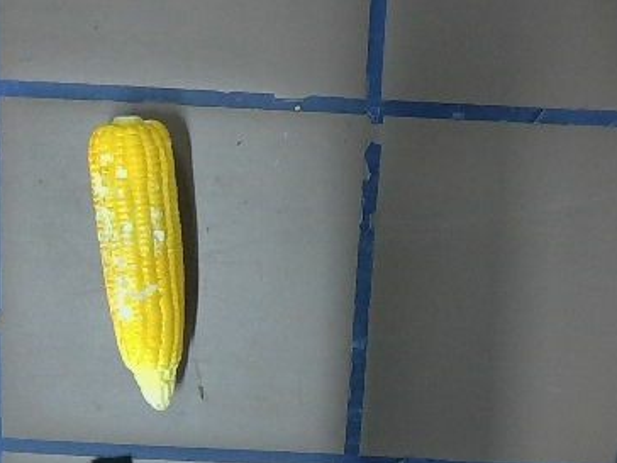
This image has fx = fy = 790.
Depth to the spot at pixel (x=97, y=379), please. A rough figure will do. Approximately 21 inches.
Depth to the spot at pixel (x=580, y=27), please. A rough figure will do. Approximately 19 inches.
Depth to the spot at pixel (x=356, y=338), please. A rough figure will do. Approximately 20 inches.
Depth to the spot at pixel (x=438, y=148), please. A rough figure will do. Approximately 19 inches.
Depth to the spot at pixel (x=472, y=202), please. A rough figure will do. Approximately 20 inches.
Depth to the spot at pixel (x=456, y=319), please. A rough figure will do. Approximately 20 inches.
